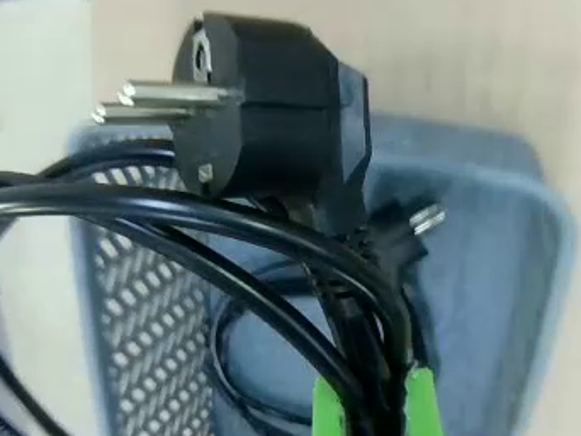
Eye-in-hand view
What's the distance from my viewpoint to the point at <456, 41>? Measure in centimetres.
31.6 cm from the camera.

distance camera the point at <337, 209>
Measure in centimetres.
I'd estimate 12.6 cm.

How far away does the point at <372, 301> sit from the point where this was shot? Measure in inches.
Close to 5.1 in.

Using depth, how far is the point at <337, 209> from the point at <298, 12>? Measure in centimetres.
That's roughly 24.5 cm.

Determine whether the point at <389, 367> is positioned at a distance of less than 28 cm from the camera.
yes

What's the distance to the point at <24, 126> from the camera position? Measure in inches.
The point at <24, 126> sits about 63.9 in away.

